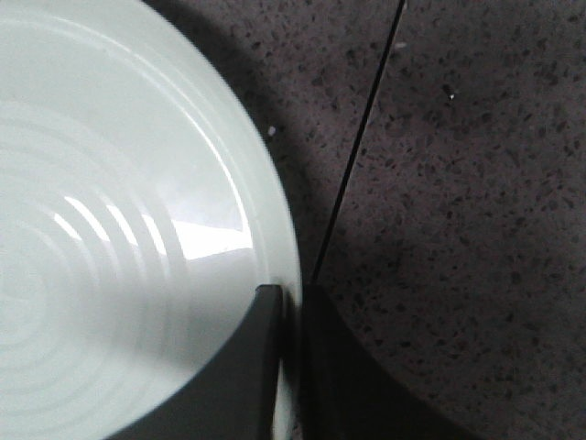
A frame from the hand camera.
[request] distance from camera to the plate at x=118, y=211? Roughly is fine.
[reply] 12 centimeters
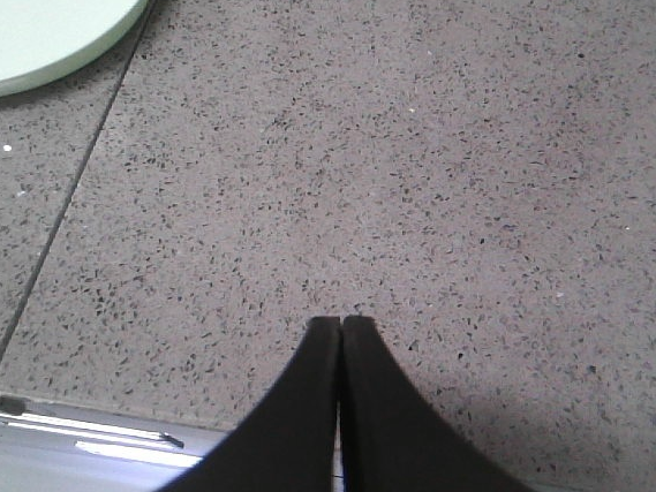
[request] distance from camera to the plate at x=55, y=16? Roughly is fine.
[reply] 30 centimeters
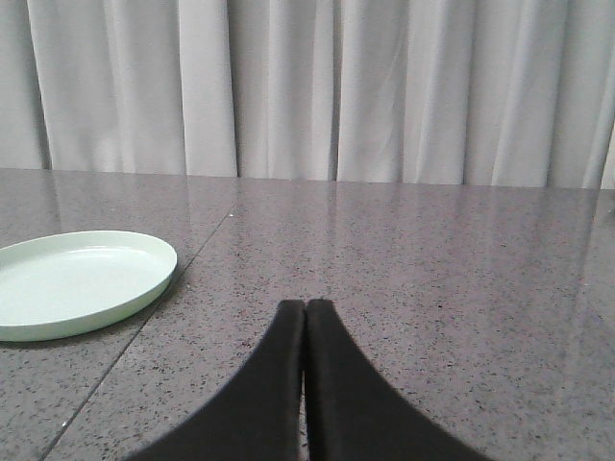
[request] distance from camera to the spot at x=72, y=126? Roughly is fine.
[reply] 82 centimeters
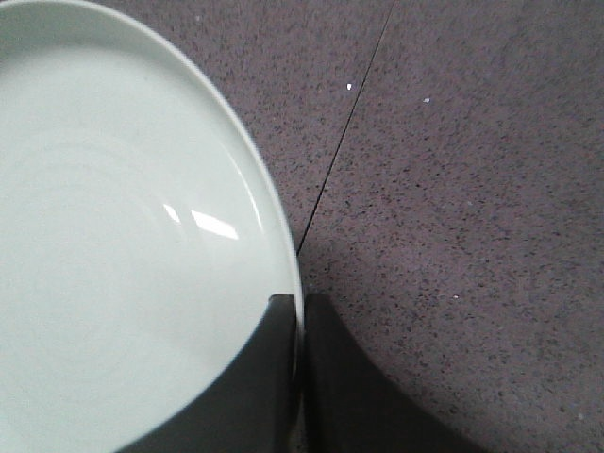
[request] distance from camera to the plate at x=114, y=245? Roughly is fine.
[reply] 15 centimeters
